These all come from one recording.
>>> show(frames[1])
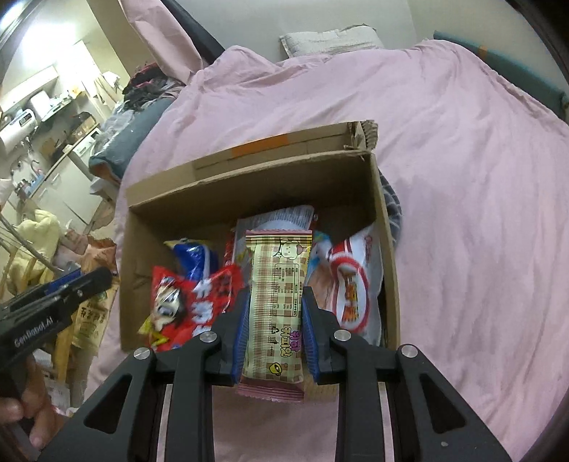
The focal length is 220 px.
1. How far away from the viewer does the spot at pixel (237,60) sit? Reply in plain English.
Around 721 millimetres.
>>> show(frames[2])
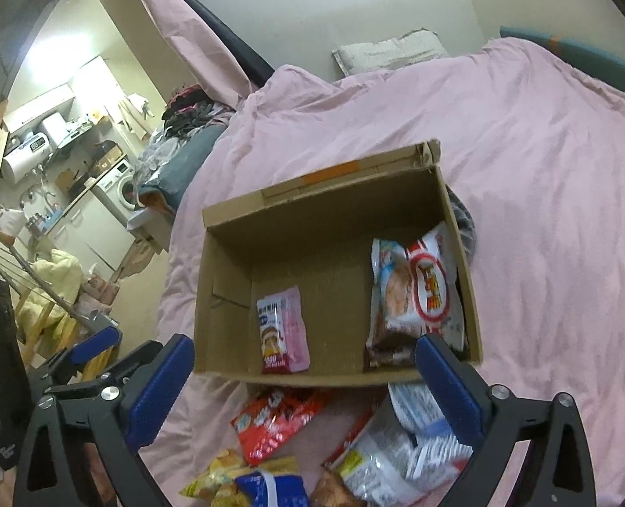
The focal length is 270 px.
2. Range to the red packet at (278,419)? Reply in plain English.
213 millimetres, roughly.
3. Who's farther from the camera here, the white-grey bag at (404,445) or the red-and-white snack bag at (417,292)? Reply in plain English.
I think the red-and-white snack bag.
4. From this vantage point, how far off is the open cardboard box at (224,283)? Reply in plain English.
Roughly 337 millimetres.
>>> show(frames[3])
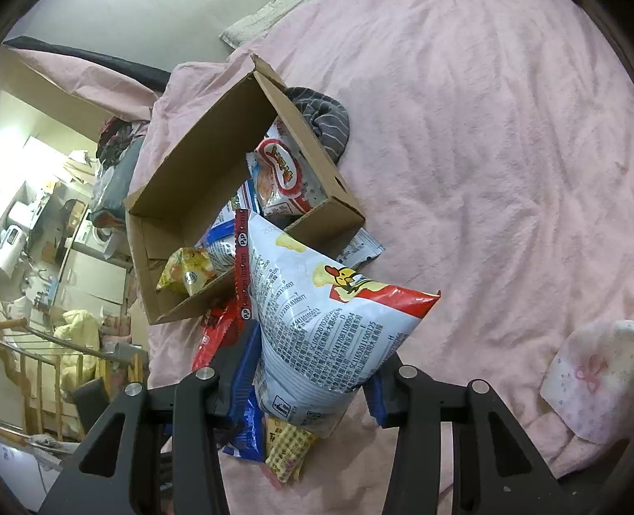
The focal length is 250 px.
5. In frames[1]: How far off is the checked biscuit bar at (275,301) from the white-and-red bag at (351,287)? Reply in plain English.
Close to 81 millimetres.
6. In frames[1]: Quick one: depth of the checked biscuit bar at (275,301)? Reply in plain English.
Around 109 millimetres.
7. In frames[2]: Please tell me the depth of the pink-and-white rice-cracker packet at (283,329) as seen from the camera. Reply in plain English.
Close to 328 millimetres.
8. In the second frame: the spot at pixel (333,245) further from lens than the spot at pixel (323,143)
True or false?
false
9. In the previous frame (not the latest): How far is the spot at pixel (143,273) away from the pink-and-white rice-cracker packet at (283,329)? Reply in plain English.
Around 2033 millimetres.
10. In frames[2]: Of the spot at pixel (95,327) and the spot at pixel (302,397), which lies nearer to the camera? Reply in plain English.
The spot at pixel (302,397) is nearer the lens.
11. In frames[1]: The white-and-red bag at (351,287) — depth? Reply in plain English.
Maybe 166 millimetres.
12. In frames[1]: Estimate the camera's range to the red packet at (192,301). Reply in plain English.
Roughly 173 millimetres.
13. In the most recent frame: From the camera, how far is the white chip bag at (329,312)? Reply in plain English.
Depth: 74 millimetres.
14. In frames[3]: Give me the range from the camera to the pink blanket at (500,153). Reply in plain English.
170 millimetres or so.
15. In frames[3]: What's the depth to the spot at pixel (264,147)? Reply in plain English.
225 millimetres.
